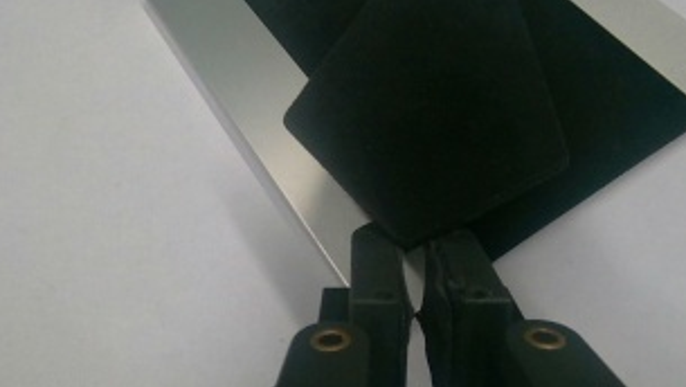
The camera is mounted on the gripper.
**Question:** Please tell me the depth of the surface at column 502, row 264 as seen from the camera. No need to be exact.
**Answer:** Around 137 millimeters

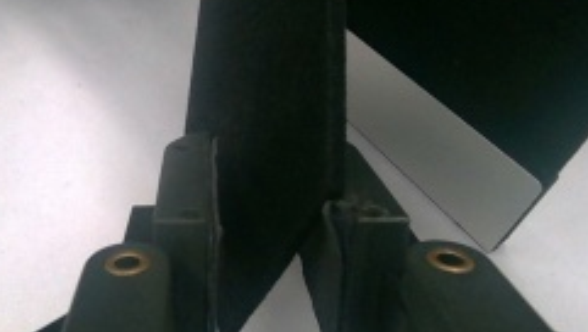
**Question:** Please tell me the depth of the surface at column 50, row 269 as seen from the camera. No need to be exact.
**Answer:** Around 132 millimeters

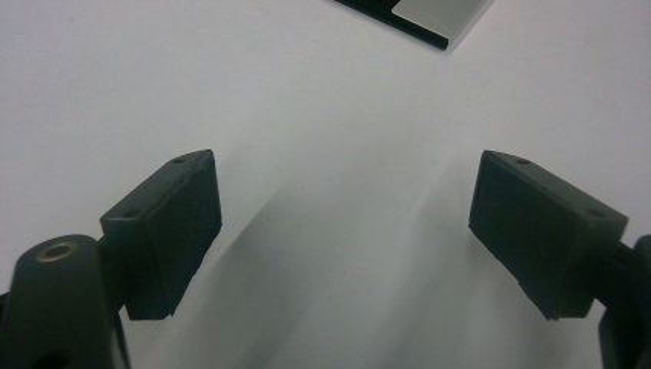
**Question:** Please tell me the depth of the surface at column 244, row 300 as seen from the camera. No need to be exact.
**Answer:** Around 100 millimeters

